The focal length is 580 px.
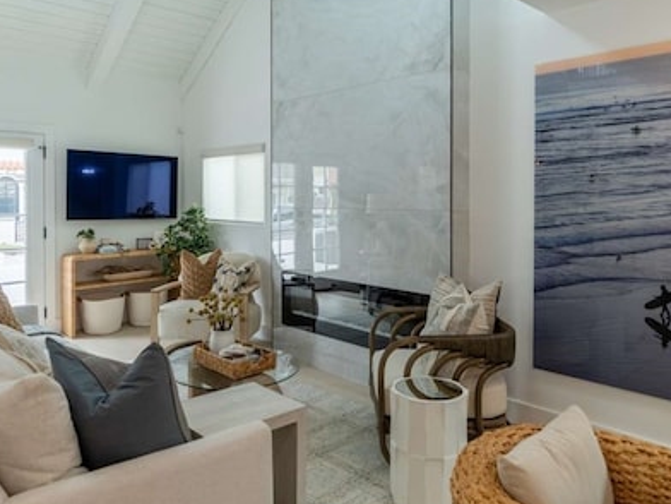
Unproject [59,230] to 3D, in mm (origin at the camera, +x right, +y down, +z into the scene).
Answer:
(-2807, -211, 5847)

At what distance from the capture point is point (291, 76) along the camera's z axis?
4.78 m

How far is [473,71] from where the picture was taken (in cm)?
370

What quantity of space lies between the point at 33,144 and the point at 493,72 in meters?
4.35

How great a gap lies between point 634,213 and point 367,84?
1.98 meters

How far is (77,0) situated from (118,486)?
493 centimetres

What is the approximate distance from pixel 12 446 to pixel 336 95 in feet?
11.4

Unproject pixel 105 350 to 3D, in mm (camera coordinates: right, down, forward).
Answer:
(-2136, 916, 5292)

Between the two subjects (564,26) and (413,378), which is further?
(564,26)

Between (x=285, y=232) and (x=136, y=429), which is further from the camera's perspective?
(x=285, y=232)

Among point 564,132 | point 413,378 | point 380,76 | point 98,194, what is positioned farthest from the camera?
point 98,194

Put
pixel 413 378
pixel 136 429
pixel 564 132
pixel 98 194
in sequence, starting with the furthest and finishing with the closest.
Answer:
pixel 98 194
pixel 564 132
pixel 413 378
pixel 136 429

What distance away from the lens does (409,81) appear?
3.89 m

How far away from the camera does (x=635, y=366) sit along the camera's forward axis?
3.05m

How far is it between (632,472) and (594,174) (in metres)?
1.94

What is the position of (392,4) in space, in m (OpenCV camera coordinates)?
(0.38, -1.64, 4.00)

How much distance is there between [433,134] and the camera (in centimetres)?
377

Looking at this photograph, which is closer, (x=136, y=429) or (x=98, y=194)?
(x=136, y=429)

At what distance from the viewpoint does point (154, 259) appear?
646 cm

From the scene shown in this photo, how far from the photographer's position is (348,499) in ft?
8.56

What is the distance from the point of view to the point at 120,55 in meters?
5.93

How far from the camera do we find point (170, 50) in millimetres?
6168

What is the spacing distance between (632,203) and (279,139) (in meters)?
2.83
